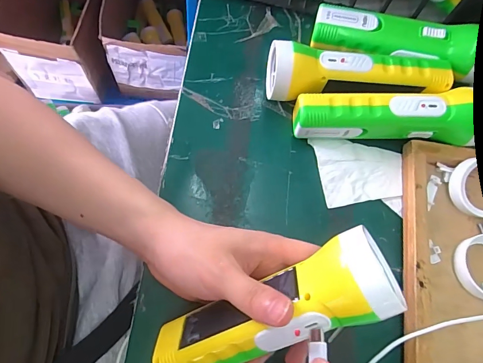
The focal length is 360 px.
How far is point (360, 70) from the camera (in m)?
0.311
